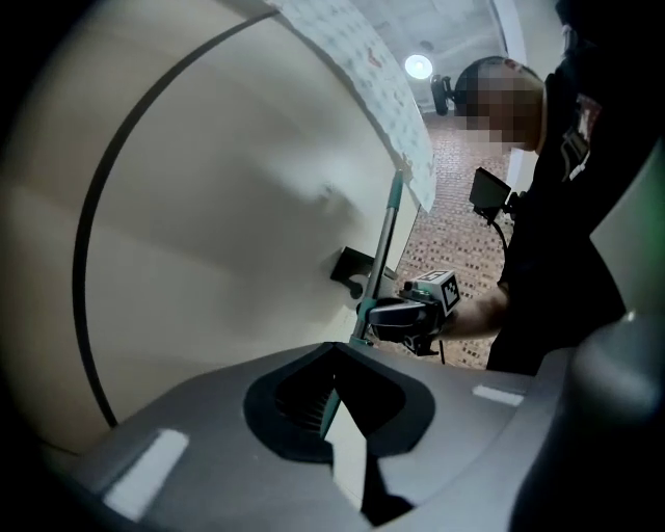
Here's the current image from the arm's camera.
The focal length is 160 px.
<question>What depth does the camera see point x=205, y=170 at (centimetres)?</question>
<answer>16.9 centimetres</answer>
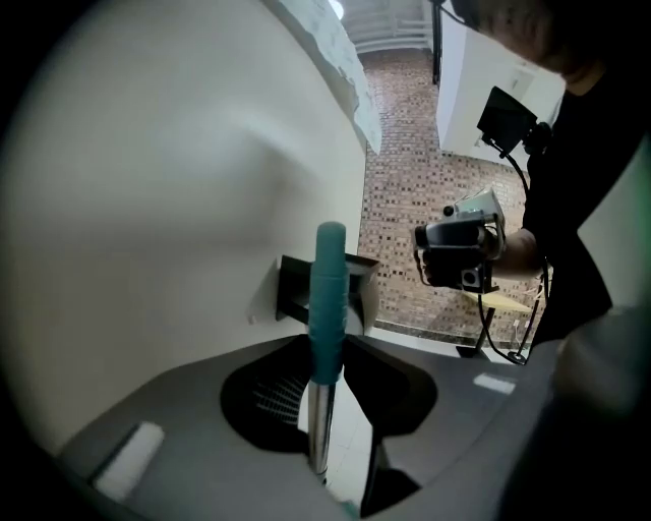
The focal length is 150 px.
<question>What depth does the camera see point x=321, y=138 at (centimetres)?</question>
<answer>22.4 centimetres</answer>
